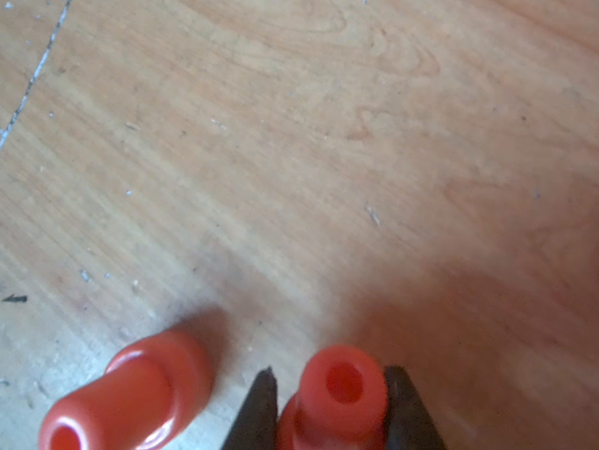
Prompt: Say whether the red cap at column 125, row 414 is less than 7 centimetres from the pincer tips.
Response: Yep

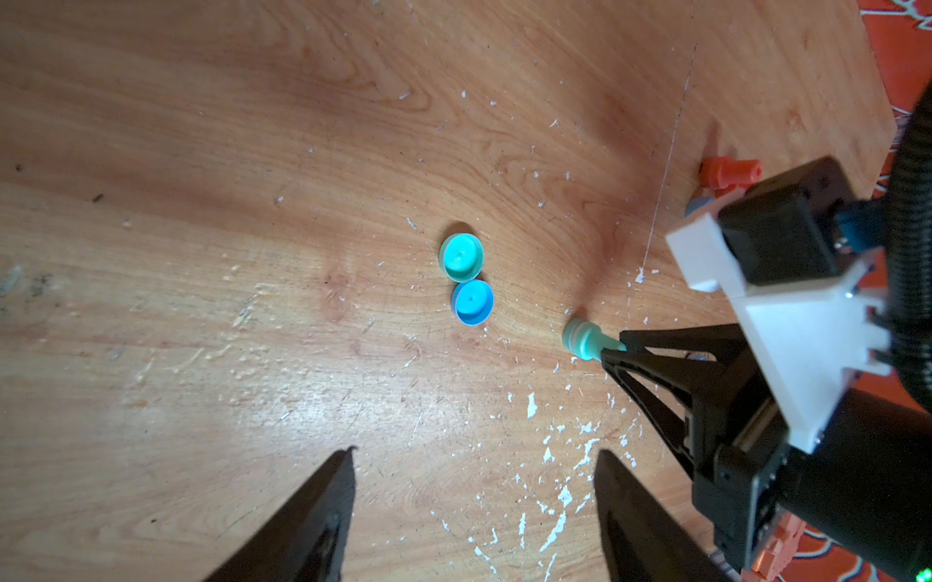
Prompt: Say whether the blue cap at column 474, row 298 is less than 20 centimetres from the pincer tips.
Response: Yep

